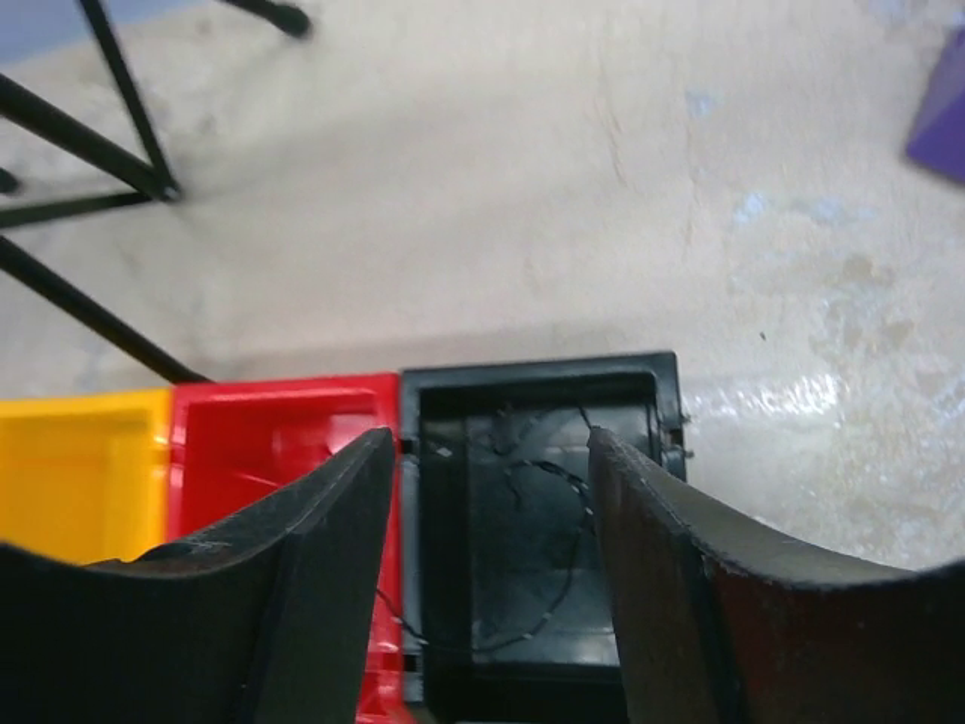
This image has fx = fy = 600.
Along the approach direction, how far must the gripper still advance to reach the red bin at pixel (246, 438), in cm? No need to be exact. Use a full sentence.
Moving straight along its axis, the tool tip reaches the level of the red bin at pixel (246, 438) after 10 centimeters.
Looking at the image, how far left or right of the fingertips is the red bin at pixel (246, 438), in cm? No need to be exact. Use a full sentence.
The lateral shift required before the jaws line up with the red bin at pixel (246, 438) is 14 centimeters to the left.
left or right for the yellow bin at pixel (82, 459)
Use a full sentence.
To reach the yellow bin at pixel (82, 459), the hand has to go left.
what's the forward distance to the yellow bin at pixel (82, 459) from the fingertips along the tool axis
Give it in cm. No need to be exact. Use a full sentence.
The axial distance from the jaws to the yellow bin at pixel (82, 459) is 11 centimeters.
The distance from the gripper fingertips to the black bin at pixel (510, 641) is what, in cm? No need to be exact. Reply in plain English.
Straight-line range from the fingertips to the black bin at pixel (510, 641): 20 centimeters.
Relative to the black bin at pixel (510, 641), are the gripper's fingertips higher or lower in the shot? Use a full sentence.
In the shot, the gripper's fingertips appear higher than the black bin at pixel (510, 641).
